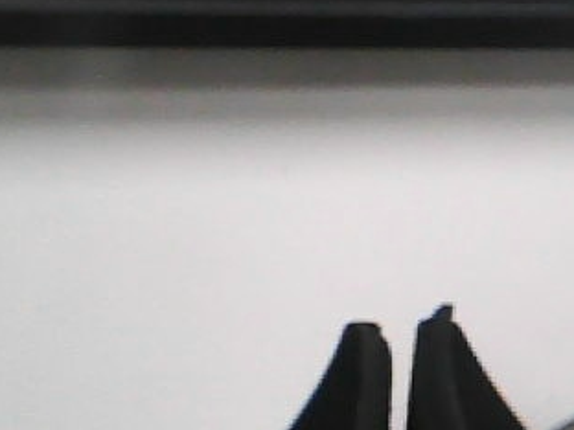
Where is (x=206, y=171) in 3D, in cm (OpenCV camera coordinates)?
(-4.5, -2.5, 52.7)

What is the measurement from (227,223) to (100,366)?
0.109 metres

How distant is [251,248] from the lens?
1.770 feet

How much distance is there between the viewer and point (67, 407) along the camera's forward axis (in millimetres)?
556

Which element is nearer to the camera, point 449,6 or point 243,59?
point 449,6

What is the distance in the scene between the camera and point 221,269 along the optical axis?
54.1 centimetres

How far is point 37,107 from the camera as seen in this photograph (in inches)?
20.21

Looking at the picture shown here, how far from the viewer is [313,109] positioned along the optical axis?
1.717ft

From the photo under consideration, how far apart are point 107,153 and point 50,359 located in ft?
0.401

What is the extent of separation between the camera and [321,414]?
9.1cm

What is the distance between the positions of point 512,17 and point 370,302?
197 mm

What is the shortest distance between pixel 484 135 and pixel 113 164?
0.706 feet

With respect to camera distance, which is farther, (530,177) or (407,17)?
(530,177)

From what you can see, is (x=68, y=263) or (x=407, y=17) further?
(x=68, y=263)

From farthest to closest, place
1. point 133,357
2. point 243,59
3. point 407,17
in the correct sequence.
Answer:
point 133,357
point 243,59
point 407,17

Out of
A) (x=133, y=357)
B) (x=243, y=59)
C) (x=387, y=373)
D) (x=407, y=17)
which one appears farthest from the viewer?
(x=133, y=357)

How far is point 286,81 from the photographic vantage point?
0.519 m

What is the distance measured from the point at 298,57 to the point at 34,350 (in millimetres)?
222

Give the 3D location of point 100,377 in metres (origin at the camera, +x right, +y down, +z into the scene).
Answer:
(-0.105, 0.092, 0.552)

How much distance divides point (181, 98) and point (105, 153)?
5.1cm

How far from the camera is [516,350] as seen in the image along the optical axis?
56.6 cm

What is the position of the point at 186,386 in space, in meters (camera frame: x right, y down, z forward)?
(-0.057, 0.100, 0.558)

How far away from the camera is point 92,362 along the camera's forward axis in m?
0.550
